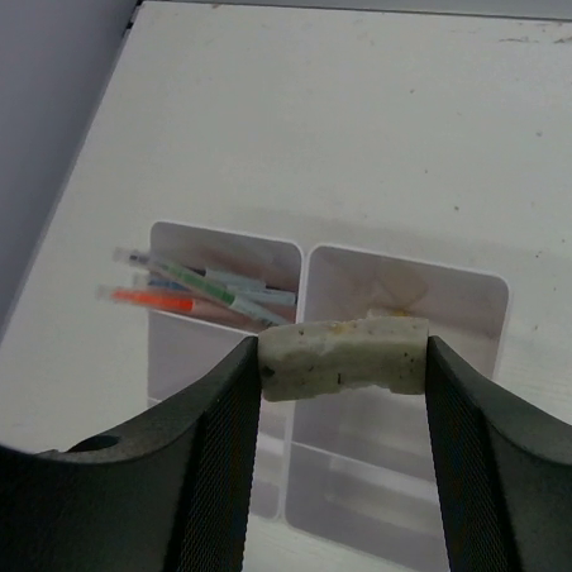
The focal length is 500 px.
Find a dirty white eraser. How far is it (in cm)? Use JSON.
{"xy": [306, 361], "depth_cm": 13.7}
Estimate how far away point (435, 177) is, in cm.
37.7
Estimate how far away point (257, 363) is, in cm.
13.1
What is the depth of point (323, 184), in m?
0.402
